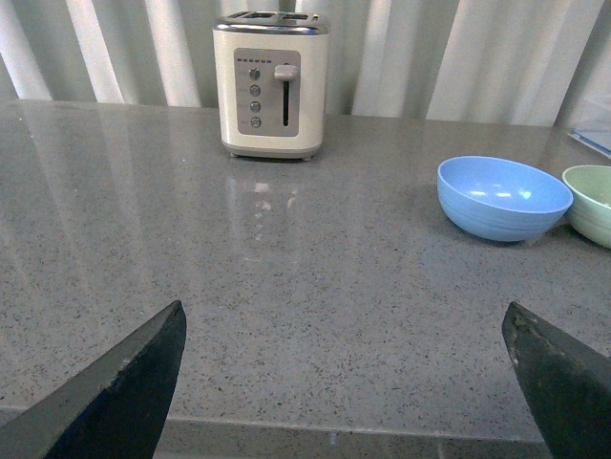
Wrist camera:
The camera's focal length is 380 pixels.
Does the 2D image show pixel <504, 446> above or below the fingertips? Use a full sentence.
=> In the 2D image, pixel <504, 446> is below the fingertips.
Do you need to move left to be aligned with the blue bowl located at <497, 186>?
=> no
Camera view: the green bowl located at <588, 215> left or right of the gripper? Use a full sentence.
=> To center on the green bowl located at <588, 215>, the arm must translate right.
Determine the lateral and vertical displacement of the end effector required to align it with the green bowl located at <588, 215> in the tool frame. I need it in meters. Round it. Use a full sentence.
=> It's 0.28 meters to the right and 0.11 meters down in the gripper's frame.
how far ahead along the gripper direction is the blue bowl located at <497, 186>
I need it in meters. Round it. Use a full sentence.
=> The remaining forward travel before the fingers are even with the blue bowl located at <497, 186> is 0.35 meters.
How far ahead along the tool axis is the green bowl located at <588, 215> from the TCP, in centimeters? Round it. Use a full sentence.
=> Counting only the direction the gripper points, the green bowl located at <588, 215> is ahead of the jaw tips by 27 centimeters.
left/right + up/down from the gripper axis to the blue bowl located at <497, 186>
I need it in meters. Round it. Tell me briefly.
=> Shift 0.22 meters to the right and 0.11 meters down.
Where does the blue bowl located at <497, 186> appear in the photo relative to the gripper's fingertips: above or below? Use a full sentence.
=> The blue bowl located at <497, 186> appears above the gripper's fingertips in the photo.
